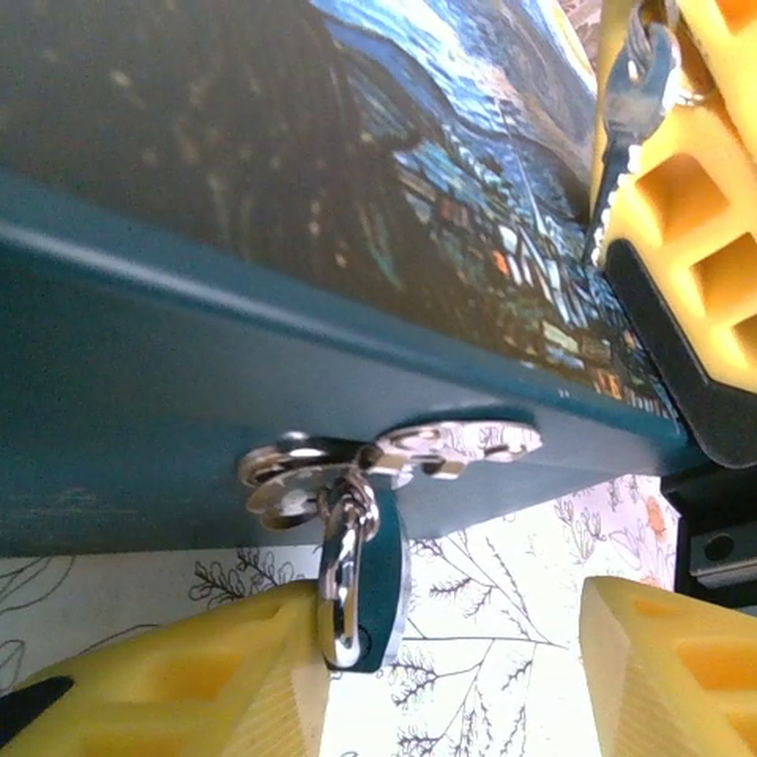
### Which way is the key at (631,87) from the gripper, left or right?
Right

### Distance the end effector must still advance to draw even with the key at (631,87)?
Around 0.6 in

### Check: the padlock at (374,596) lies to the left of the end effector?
Yes

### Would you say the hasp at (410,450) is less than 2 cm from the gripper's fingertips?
No

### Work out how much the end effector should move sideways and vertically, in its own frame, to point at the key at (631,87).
0.8 in to the right, then 2.8 in up

